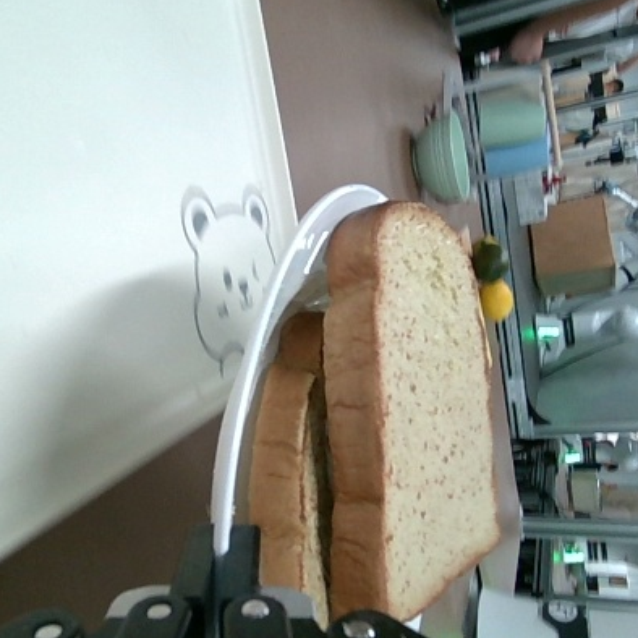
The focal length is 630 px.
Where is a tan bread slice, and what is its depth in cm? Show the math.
Position in the image: (405, 342)
Opposite edges: (405, 202), (416, 613)
Apparent size = sqrt((416 - 405)^2 + (613 - 202)^2) = 411 px
True size ≈ 13.4 cm
Depth = focal length * true size / apparent size = 630 * 13.4 / 411 = 20.5 cm
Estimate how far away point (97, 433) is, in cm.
25.5
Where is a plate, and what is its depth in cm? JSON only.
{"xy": [300, 277], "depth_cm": 20.9}
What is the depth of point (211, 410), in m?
0.332
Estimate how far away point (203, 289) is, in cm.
33.7
